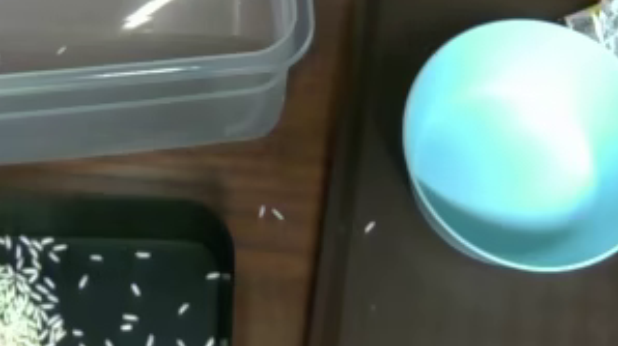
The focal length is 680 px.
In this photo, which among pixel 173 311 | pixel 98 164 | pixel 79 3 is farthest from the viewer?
pixel 79 3

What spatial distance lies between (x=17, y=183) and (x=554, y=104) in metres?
0.27

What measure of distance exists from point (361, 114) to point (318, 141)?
1.06 inches

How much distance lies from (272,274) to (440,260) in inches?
3.28

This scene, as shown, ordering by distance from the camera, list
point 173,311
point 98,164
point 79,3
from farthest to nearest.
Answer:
point 79,3 → point 98,164 → point 173,311

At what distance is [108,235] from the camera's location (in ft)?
1.07

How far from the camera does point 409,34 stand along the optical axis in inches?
14.69

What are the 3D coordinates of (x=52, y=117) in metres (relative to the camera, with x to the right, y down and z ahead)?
(-0.105, -0.023, 0.279)

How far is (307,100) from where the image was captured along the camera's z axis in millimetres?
359

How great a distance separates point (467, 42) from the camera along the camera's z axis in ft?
1.06

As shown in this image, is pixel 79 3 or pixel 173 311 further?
pixel 79 3

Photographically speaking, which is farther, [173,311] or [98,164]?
[98,164]

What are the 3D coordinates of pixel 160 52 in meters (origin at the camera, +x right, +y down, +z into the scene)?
(-0.078, -0.063, 0.363)

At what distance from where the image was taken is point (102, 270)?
1.057ft

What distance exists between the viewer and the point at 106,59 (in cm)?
36.0

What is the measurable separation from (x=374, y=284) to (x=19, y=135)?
0.576 feet

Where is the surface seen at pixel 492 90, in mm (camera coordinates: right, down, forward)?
(94, -42, 348)

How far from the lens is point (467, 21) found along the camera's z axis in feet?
1.24

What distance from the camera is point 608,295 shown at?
0.33 meters

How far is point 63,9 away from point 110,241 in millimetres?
132

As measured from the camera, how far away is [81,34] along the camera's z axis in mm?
364

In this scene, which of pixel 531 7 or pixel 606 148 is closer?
pixel 606 148

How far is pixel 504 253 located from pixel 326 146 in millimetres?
104
